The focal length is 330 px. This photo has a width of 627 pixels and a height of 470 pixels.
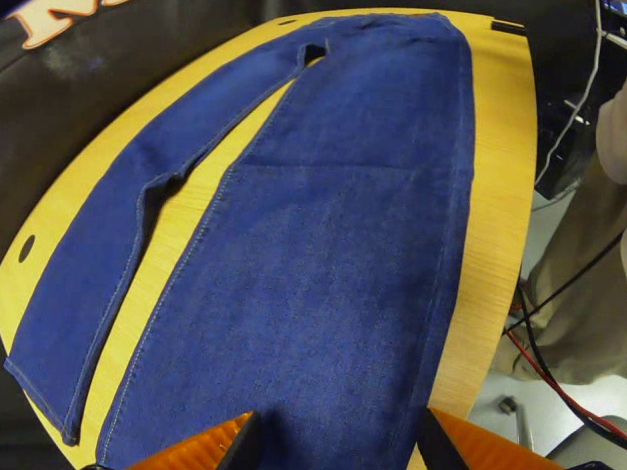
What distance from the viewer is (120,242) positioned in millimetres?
265

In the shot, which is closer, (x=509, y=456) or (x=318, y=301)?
(x=509, y=456)

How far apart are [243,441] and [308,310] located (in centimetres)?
8.9

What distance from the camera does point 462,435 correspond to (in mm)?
89

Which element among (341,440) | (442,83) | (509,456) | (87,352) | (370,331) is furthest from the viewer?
(442,83)

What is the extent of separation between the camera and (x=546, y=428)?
60.8cm

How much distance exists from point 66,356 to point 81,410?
0.199ft

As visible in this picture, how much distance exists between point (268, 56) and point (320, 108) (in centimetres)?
20.7

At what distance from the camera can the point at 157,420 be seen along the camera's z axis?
0.506ft

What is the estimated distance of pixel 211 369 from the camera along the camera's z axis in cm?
16.7

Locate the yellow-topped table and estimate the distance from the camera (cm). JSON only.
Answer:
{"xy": [497, 224], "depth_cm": 18.2}

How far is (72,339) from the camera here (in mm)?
220

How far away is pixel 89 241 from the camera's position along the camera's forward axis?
0.937 ft

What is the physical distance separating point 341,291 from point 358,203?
0.072 m

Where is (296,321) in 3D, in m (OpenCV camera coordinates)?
(-0.010, 0.054, 0.172)

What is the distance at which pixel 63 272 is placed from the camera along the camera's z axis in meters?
0.273

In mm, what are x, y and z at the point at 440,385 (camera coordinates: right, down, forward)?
(66, 87, 139)

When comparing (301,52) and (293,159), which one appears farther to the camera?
(301,52)
